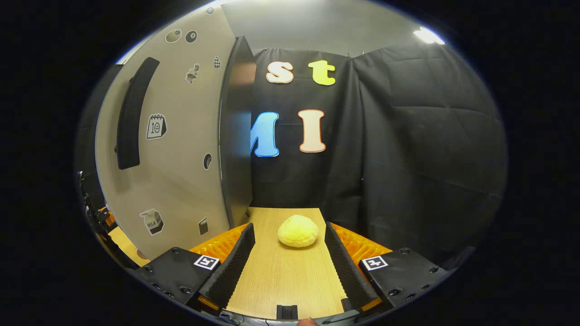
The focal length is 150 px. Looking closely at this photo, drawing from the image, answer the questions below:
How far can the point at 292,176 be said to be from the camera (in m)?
0.932

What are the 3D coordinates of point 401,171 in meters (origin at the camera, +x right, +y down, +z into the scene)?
(0.600, 0.030, 0.623)

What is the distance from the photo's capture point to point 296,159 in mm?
919

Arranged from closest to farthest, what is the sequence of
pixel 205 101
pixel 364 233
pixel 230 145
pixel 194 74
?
pixel 194 74, pixel 205 101, pixel 230 145, pixel 364 233

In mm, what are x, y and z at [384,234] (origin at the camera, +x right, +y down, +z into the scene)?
(575, 479, 666)

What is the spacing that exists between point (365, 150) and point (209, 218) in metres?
0.932

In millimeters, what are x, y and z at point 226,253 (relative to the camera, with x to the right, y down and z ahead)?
(-47, 72, 80)

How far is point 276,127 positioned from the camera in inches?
34.37

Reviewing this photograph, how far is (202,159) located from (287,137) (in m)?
0.654

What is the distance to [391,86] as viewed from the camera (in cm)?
60.2

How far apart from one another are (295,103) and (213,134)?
70.2cm

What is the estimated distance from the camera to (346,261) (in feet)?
0.232

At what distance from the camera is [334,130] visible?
3.052ft

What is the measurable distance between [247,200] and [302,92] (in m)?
0.849

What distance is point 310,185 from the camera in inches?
37.63

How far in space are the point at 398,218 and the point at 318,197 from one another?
0.564 meters

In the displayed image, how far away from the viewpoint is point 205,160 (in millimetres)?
315

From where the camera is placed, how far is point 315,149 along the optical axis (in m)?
0.924

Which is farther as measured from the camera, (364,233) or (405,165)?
(364,233)

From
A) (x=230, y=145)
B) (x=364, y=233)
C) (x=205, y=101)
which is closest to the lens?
(x=205, y=101)

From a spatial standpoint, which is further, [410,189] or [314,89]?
[314,89]

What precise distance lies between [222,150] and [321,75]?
0.999m

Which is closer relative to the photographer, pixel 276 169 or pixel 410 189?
pixel 410 189
